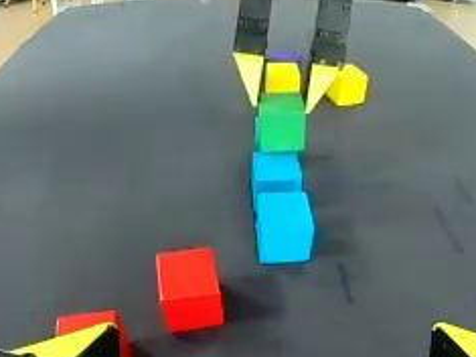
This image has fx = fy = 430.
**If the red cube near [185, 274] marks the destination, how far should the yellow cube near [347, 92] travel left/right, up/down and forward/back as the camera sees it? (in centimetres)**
left 10.6, then down 13.1, then back 20.1

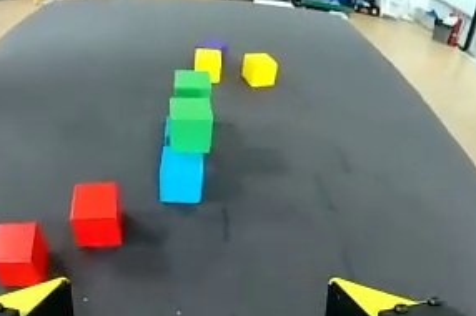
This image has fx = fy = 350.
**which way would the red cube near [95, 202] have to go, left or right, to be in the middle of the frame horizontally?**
right

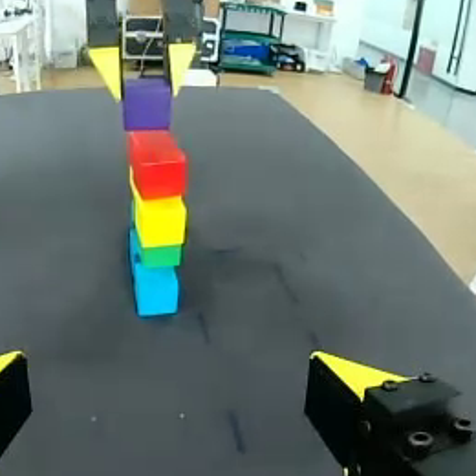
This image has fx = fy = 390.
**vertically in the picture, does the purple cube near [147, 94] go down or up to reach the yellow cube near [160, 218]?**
down

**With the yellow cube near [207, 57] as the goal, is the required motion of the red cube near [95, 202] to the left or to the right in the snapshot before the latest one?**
right

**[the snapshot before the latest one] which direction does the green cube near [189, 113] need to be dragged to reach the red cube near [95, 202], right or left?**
left

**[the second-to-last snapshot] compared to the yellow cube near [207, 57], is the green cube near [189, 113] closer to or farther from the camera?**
closer

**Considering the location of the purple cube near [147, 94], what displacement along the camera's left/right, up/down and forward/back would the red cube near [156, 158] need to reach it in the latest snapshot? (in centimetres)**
left 0.5, then up 4.0, then back 1.9

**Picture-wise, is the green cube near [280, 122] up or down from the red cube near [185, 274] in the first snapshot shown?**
up

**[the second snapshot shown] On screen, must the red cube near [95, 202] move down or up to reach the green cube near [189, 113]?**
up

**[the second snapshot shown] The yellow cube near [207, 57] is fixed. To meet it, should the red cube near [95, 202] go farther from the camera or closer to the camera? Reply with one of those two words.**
farther

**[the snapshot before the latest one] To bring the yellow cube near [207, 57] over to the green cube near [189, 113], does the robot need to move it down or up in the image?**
down

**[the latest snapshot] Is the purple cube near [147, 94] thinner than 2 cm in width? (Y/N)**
N

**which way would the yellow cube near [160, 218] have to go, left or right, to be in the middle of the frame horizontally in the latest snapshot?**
right

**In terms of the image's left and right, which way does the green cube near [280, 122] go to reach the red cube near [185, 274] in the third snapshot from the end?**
left

